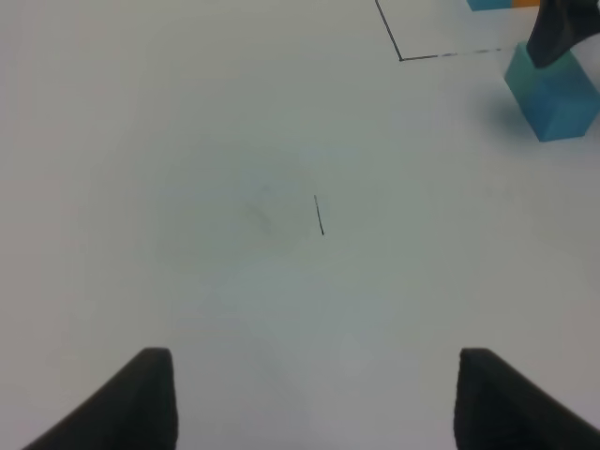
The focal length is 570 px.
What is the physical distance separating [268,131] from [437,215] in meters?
0.144

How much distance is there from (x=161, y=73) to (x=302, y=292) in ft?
0.760

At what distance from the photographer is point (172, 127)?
447 mm

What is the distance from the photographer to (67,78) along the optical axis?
473 mm

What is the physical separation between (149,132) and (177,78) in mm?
62

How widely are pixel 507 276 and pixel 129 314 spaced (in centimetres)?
24.6

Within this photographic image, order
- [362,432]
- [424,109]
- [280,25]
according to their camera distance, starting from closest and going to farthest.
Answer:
[362,432] → [424,109] → [280,25]

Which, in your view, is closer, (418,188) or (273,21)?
(418,188)

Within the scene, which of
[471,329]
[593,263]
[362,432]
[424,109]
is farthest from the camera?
[424,109]

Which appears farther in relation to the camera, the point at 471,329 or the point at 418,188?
the point at 418,188

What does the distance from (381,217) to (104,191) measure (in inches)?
7.83

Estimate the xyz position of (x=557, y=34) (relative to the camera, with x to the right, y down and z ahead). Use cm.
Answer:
(16.6, -12.0, 36.9)

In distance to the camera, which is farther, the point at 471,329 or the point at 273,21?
the point at 273,21

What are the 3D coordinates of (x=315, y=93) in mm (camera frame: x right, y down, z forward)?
(14, -106, 470)

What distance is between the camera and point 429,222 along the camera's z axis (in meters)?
0.402

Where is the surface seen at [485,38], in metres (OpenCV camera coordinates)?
(0.165, -0.162, 0.509)

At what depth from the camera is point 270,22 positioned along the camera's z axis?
0.516 metres

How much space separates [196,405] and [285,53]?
30.3 cm

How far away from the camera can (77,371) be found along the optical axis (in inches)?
13.40

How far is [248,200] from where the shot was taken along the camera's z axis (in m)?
0.410

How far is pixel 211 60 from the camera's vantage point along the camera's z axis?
48.8 cm

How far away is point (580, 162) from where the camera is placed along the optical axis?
0.433 meters

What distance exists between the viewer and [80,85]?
1.538 feet
